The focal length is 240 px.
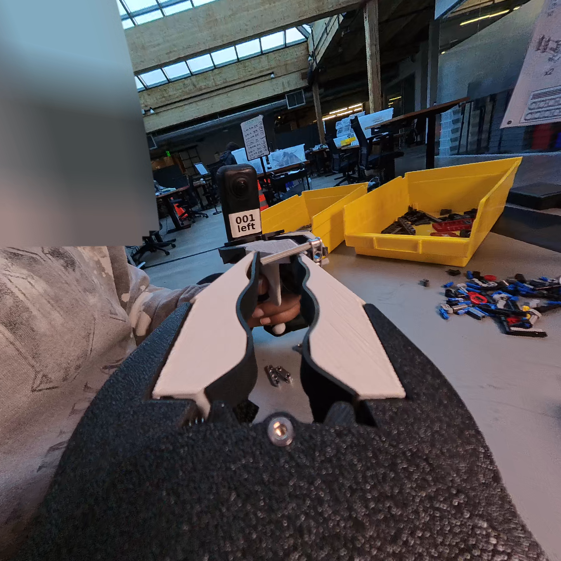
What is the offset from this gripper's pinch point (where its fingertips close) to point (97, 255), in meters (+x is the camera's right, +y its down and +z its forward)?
(-0.226, -0.017, 0.138)

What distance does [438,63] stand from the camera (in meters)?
4.687

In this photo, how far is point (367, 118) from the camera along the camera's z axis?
359.2 centimetres

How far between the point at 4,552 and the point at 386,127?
4.278 metres

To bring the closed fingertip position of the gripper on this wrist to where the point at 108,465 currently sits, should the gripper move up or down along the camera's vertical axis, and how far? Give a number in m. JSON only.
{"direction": "down", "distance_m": 0.053}

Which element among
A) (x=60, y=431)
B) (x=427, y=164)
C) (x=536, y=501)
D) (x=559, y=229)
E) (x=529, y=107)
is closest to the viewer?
(x=536, y=501)

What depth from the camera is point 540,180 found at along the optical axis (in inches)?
100.79

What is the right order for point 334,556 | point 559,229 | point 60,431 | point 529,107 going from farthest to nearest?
point 559,229 > point 529,107 > point 60,431 > point 334,556

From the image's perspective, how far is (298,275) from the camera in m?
0.129

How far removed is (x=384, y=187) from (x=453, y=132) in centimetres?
600.2

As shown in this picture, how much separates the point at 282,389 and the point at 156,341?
204mm

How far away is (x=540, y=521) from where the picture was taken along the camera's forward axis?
0.438 ft

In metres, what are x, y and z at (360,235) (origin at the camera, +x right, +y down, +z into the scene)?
(0.152, -0.086, 0.445)

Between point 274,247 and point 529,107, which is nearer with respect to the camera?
point 274,247

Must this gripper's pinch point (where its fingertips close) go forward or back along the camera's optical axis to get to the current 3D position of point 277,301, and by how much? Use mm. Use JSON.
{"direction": "forward", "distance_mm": 54}

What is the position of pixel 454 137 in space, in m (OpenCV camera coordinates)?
(3.512, -2.898, 4.759)

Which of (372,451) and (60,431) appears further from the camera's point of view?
(60,431)

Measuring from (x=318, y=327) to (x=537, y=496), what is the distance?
0.625 feet

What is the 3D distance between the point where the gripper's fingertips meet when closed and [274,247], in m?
0.026

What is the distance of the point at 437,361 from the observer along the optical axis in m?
0.236

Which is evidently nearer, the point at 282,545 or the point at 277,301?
the point at 282,545

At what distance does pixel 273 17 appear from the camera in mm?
4013

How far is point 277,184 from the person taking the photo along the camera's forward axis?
8.865 ft

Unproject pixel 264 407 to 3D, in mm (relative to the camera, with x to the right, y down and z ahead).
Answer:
(-16, 129, 239)

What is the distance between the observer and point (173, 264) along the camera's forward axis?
3164 millimetres

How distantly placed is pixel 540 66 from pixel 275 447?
1.398ft

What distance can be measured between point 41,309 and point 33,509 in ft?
0.438
